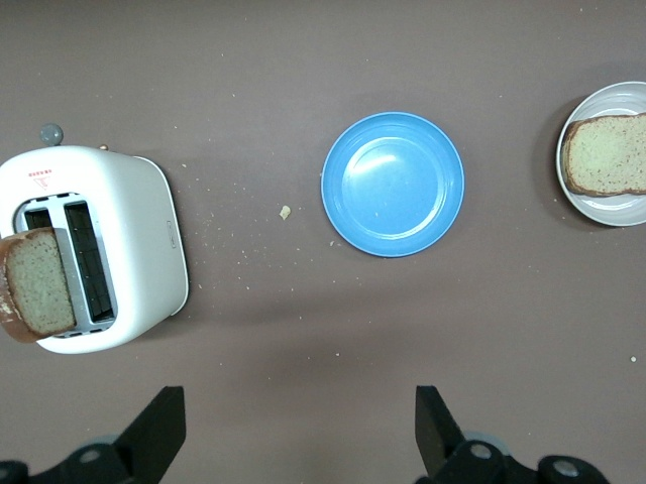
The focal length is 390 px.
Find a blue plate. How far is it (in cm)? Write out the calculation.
Location: (394, 173)
Opposite edges: (341, 235), (443, 133)
Size in pixels = sqrt((443 - 341)^2 + (235 - 133)^2) = 144 px
Real size: about 19.9 cm
Distance = focal length * real size / size in pixels = 390 * 19.9 / 144 = 53.9 cm
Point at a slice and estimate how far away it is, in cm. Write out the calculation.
Location: (36, 312)
Opposite edges: (17, 234), (41, 338)
Size in pixels = sqrt((41 - 17)^2 + (338 - 234)^2) = 107 px
Real size: about 10.1 cm
Distance = focal length * real size / size in pixels = 390 * 10.1 / 107 = 36.8 cm
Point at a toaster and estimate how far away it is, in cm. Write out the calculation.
Location: (106, 201)
Opposite edges: (70, 146), (115, 345)
Size in pixels = sqrt((115 - 70)^2 + (345 - 146)^2) = 204 px
Real size: about 21.3 cm
Distance = focal length * real size / size in pixels = 390 * 21.3 / 204 = 40.7 cm
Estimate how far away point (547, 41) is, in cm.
54.7
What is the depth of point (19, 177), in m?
0.395
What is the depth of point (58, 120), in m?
0.547
